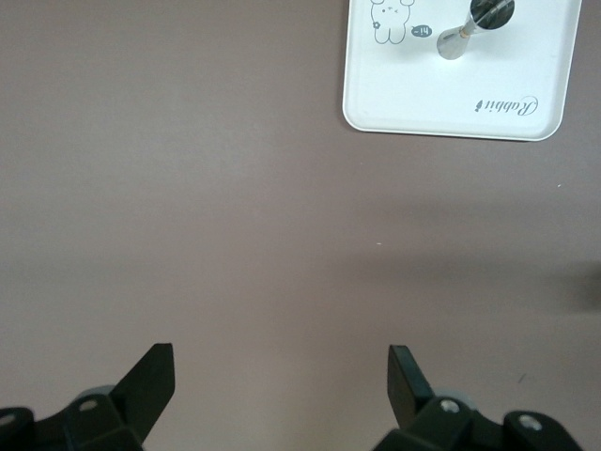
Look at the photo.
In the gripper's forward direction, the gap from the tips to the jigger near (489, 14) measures 253 millimeters.
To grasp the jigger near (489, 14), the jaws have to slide right.
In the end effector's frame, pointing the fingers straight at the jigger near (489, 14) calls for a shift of 212 millimeters to the right and 275 millimeters up.
